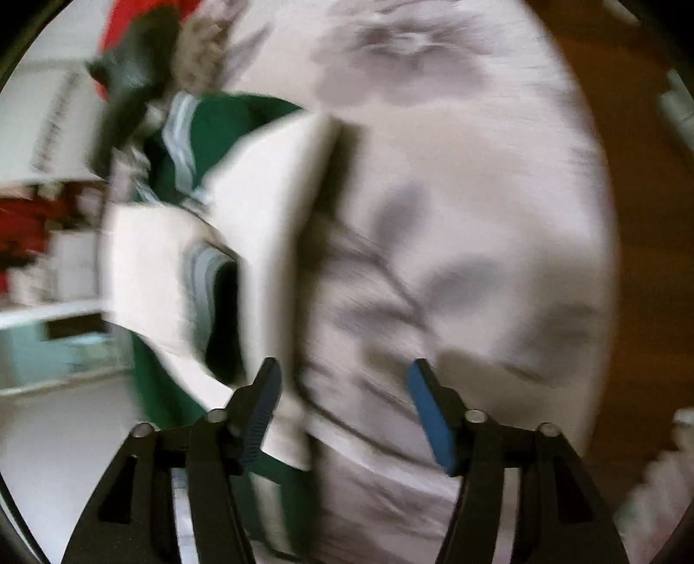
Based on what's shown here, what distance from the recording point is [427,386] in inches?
3.48

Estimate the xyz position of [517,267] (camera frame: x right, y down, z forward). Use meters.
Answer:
(0.079, -0.011, 0.107)

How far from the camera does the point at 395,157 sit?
0.134 m

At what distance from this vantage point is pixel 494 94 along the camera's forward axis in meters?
0.097

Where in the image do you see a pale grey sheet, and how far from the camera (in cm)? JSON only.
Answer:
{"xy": [476, 243], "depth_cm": 11.7}

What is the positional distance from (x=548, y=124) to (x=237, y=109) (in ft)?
0.684

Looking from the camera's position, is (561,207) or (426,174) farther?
(426,174)

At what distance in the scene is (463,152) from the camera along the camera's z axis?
11.4 cm

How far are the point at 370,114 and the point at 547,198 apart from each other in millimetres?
111

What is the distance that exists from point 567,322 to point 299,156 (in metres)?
0.165

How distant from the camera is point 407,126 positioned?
0.417ft

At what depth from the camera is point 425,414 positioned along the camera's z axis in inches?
3.35

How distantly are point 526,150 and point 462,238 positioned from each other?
2.31 inches

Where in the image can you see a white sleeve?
(277, 207)

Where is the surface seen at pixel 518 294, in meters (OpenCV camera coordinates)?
(0.080, 0.001, 0.108)

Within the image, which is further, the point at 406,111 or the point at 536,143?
the point at 406,111

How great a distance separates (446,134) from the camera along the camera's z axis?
0.383 ft

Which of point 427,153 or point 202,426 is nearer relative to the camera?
point 202,426

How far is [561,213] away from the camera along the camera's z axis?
9.1cm
